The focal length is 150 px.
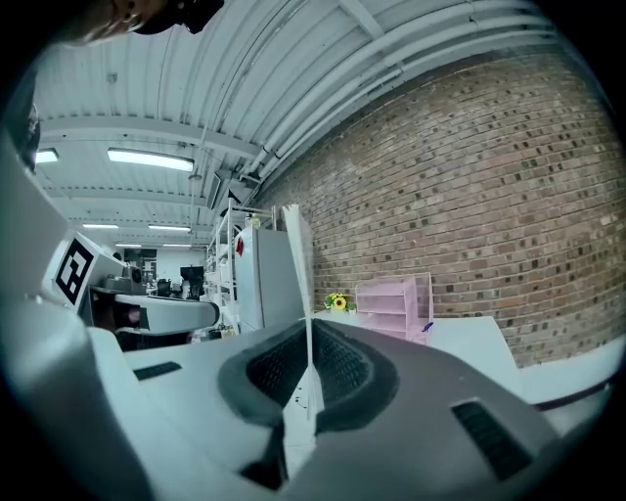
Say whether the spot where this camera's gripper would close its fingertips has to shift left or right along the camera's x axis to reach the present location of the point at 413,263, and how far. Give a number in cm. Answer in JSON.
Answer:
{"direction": "right", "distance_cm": 62.9}

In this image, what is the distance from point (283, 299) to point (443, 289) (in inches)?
44.81

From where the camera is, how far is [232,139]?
5.013ft

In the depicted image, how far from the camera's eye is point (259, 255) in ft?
3.65

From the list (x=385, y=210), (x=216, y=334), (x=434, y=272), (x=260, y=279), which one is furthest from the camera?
(x=216, y=334)

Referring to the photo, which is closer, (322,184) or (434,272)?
(434,272)

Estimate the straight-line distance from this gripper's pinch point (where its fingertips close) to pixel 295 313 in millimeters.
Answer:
1263

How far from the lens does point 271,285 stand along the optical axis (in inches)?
44.80

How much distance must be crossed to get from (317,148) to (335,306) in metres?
1.59

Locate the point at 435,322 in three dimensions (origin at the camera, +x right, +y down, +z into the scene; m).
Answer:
(0.678, 0.413, 0.618)

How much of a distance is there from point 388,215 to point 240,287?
4.448 feet

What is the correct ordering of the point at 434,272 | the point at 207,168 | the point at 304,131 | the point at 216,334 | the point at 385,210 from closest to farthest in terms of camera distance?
the point at 434,272
the point at 385,210
the point at 304,131
the point at 216,334
the point at 207,168

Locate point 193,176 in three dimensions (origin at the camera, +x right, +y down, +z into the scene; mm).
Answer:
(-1607, -956, 1569)

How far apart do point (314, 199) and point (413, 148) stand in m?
0.96

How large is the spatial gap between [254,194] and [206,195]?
4.576 ft

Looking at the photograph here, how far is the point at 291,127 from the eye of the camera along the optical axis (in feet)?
4.86

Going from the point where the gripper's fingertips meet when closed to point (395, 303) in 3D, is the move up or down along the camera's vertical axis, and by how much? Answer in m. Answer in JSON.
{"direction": "down", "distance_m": 0.195}

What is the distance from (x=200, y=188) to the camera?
2.44 m

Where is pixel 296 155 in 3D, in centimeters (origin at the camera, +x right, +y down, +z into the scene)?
(-19.3, -117.4, 170.2)

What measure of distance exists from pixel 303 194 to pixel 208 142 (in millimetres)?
1335

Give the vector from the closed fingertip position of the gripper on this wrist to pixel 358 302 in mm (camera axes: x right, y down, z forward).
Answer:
(227, 211, 554)

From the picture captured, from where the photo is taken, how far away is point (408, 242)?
83.0cm

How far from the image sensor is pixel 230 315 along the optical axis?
4.995ft

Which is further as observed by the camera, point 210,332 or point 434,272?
point 210,332

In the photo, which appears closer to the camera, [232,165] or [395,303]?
[395,303]

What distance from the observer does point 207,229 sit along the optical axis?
4.14m

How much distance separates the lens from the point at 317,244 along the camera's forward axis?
55.36 inches
